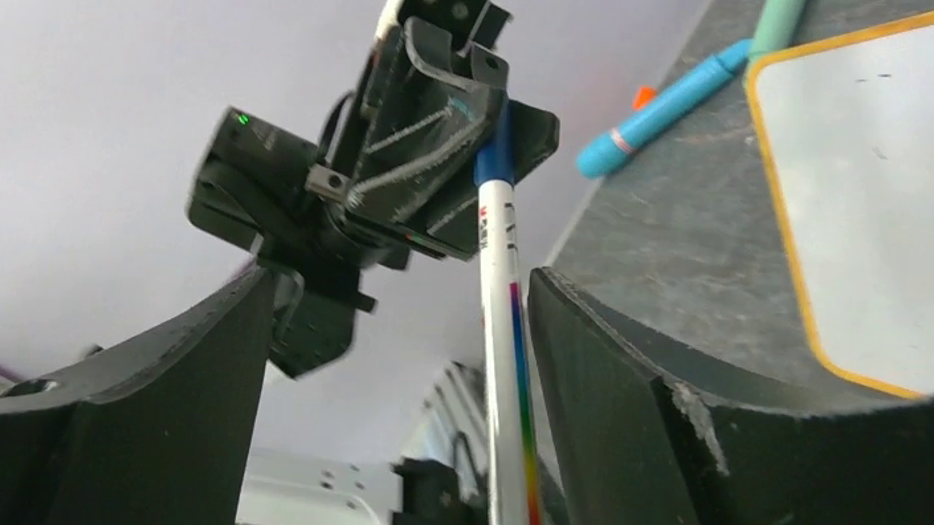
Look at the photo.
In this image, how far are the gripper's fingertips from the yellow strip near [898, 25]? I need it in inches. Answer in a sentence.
The yellow strip near [898, 25] lies roughly 11.0 in from the fingertips.

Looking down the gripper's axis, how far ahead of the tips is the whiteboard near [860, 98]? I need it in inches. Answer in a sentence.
Ignoring sideways offset, the whiteboard near [860, 98] is ahead of the fingertips along the tool axis by 5.9 in.

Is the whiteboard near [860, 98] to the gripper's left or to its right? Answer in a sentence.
The lateral correction needed for the whiteboard near [860, 98] is to the right.

